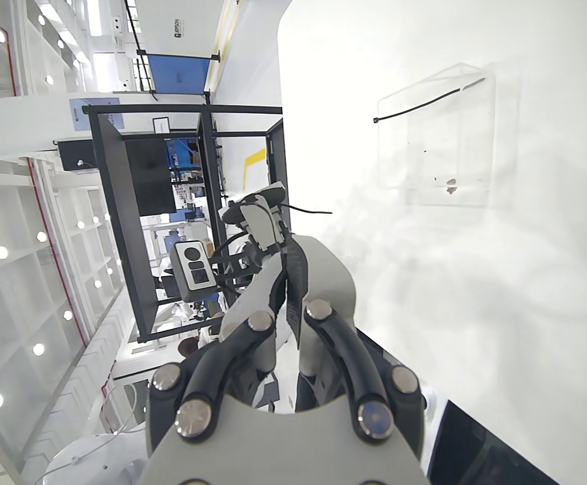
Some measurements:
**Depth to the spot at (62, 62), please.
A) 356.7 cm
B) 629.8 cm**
A)

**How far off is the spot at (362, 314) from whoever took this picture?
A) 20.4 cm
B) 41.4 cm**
B)

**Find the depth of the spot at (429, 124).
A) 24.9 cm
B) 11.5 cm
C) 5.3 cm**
A)

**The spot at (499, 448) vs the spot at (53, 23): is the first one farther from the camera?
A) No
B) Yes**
A)

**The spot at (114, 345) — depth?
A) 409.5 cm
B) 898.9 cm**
A)

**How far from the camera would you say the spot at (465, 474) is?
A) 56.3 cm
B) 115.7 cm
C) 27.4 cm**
A)

